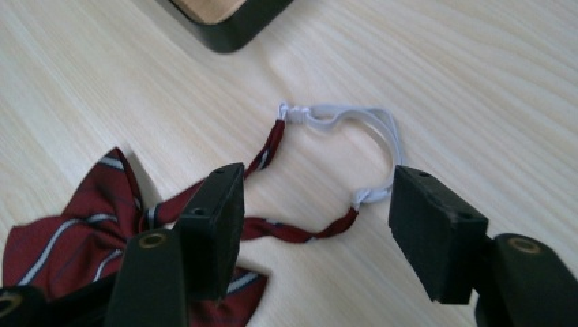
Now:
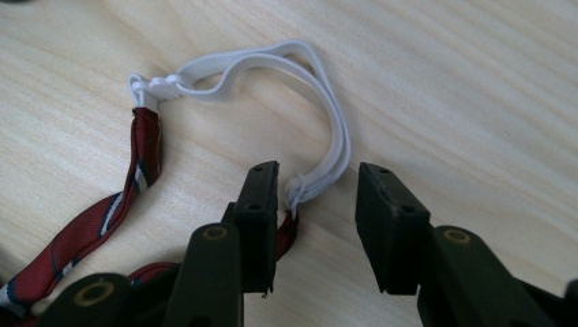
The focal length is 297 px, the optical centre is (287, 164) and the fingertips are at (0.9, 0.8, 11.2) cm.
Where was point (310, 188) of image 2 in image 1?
[371, 195]
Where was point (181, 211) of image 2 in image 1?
[276, 191]
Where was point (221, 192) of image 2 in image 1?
[306, 186]
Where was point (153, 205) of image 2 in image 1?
[259, 182]
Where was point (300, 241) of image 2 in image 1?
[351, 231]
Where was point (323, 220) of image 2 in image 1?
[370, 221]
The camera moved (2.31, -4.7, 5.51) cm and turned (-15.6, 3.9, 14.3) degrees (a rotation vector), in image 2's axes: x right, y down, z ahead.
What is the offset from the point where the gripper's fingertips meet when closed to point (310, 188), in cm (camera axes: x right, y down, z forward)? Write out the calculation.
In image 1: (371, 195)
Lens distortion: small
With the camera's turn undone = (371, 195) rotated by (15.6, -3.9, -14.3) degrees = (346, 95)
Disparity in y = 95 - 188 = -93 px
Pixels from centre = 95 - 164 = -69 px
Depth = (focal length * move down - pixels from centre * move ahead) / disparity = (297 * (-4.7) - (-69) * 5.51) / (-93) = (-1395.9 - (-380.19)) / (-93) = -1015.71 / (-93) = 10.9 cm
Right of the camera = (x - centre x) * depth / focal length = (310 - 287) * 10.9 / 297 = 0.8 cm
Down from the camera = (y - centre y) * depth / focal length = (188 - 164) * 10.9 / 297 = 0.9 cm
Offset = (right, down, depth) - fingertips = (0.8, 0.9, 10.9) - (0.9, 0.8, 11.2) = (-0.1, 0.1, -0.3) cm
Would closing now pinch that exact spot? yes
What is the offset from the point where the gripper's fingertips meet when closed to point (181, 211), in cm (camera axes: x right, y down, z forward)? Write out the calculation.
In image 1: (276, 191)
Lens distortion: small
With the camera's turn undone = (276, 191) rotated by (15.6, -3.9, -14.3) degrees = (252, 115)
Disparity in y = 115 - 211 = -96 px
Pixels from centre = 115 - 164 = -49 px
Depth = (focal length * move down - pixels from centre * move ahead) / disparity = (297 * (-4.7) - (-49) * 5.51) / (-96) = (-1395.9 - (-269.99)) / (-96) = -1125.91 / (-96) = 11.7 cm
Right of the camera = (x - centre x) * depth / focal length = (181 - 287) * 11.7 / 297 = -4.2 cm
Down from the camera = (y - centre y) * depth / focal length = (211 - 164) * 11.7 / 297 = 1.9 cm
Offset = (right, down, depth) - fingertips = (-4.2, 1.9, 11.7) - (0.9, 0.8, 11.2) = (-5.1, 1.1, 0.5) cm
Would closing now pinch that exact spot? no
